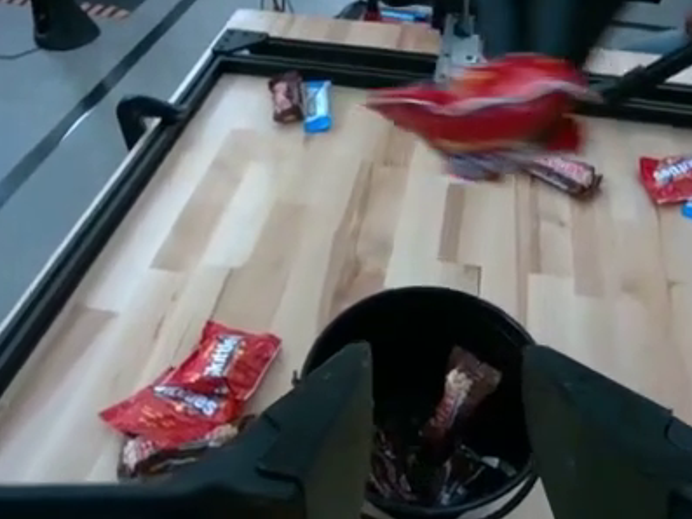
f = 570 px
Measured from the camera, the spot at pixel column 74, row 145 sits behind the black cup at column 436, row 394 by 169.2 centimeters.
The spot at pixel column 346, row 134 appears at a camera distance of 67.4 centimeters.
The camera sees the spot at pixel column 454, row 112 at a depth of 16.1 centimeters.
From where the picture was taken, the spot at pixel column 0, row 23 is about 273.2 centimeters away.
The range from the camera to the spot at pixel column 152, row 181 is 62.5 centimeters.
